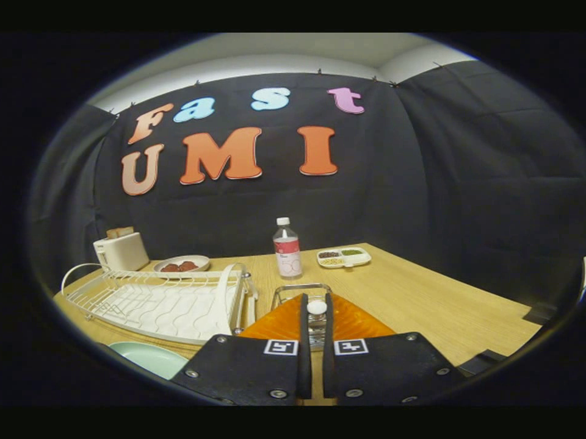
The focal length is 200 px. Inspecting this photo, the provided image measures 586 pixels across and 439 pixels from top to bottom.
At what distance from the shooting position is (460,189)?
0.588 metres

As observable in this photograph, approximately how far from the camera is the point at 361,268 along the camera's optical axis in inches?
19.61

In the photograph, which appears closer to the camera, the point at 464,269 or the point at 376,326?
the point at 376,326

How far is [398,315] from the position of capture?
0.836 feet

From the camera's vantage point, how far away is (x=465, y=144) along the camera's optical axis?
20.10 inches

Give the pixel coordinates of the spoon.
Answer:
(317, 308)

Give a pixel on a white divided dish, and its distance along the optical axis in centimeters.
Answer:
[343,256], 57.3 centimeters

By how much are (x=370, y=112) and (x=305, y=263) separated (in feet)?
2.618

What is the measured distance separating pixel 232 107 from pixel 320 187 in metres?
0.527

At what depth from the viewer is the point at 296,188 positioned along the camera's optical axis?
2.407 ft

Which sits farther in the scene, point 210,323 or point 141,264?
point 141,264

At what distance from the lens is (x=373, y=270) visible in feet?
1.544

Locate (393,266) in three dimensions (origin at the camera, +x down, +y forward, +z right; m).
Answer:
(0.144, 0.480, 0.271)

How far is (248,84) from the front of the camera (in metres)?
0.659

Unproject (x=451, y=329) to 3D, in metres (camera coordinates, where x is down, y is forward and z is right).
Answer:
(0.182, 0.175, 0.226)

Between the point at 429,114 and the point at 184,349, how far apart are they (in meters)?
1.167

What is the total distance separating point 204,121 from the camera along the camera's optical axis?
0.658m

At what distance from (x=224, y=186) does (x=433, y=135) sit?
908 millimetres

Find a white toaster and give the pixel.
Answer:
(121, 251)

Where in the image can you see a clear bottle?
(287, 249)

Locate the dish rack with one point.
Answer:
(159, 302)

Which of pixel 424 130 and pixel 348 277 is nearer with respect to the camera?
pixel 348 277

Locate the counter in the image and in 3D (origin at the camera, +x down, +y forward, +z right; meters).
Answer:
(433, 299), at (0.168, 0.274, 0.258)
